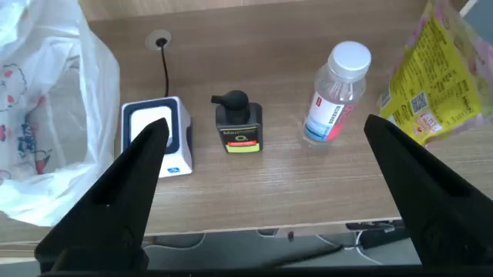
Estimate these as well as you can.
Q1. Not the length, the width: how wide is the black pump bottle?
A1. 6.3cm

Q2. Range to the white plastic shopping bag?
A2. 47.6cm

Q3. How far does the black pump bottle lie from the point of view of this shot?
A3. 33.8cm

